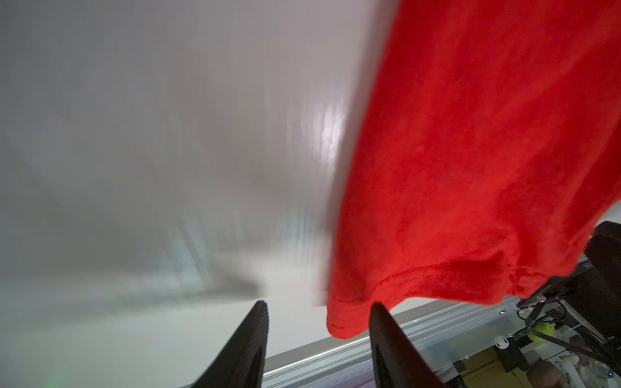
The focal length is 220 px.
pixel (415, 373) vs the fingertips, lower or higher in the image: Lower.
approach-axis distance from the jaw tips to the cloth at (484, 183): 18 millimeters.
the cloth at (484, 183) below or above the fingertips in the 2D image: Above.
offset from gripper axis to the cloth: Right by 70 millimeters and up by 51 millimeters.
